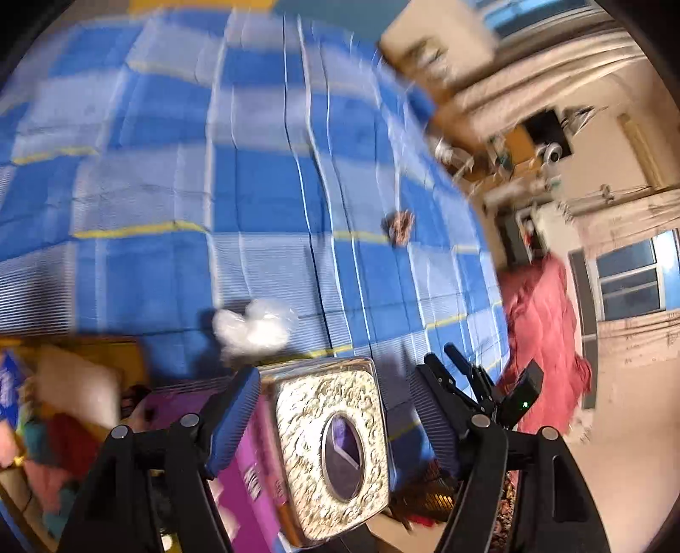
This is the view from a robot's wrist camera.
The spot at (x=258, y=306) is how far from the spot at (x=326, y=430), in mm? Roughly 129 millimetres.
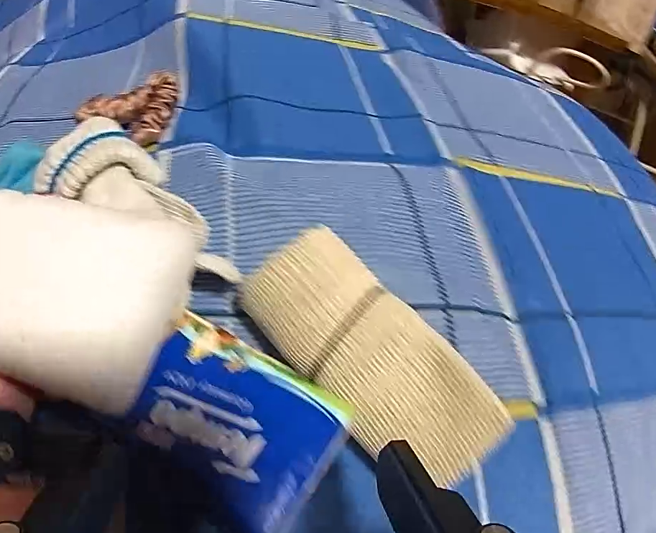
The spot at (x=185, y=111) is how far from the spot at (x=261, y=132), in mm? Roughly 53 millimetres.
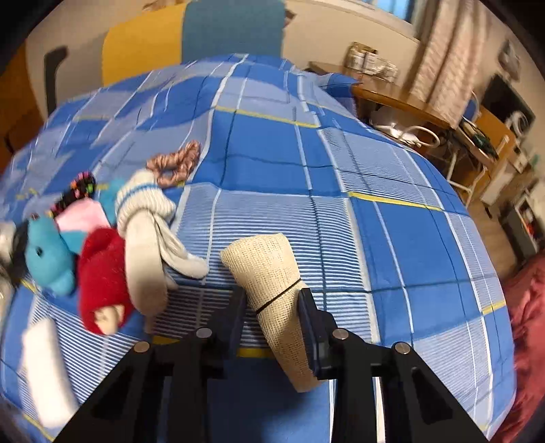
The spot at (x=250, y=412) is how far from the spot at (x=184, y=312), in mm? Roughly 86 millimetres.
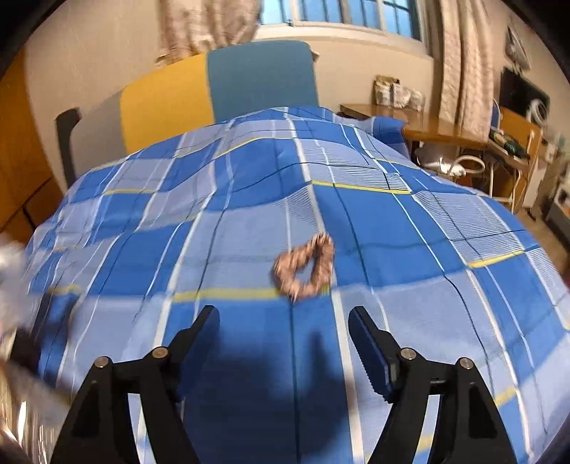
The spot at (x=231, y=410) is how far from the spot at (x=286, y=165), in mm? Roughly 318 millimetres.
